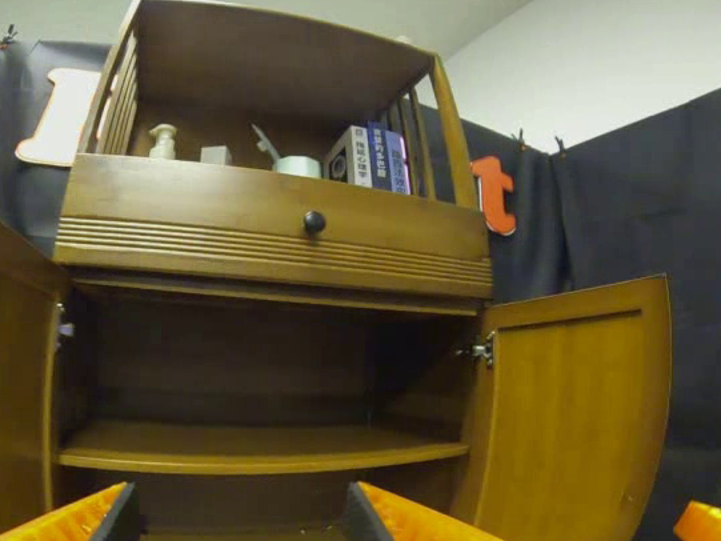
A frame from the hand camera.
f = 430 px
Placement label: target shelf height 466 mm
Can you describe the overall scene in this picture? A brown wooden cabinet stands open in front of dark curtains, with a few small items and some books on its upper shelf. Below that is a drawer front with a dark round knob, and the lower compartment has its doors swung open. Two orange-and-black gripper fingers reach in from the bottom edge.
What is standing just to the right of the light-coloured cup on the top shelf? A row of books
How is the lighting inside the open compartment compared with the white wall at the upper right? The inside of the compartment is dim and shadowy, while the white wall is much brighter.
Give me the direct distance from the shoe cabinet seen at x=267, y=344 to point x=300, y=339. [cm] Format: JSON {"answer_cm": 6.4}
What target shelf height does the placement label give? The label gives a target shelf height of 466 mm.
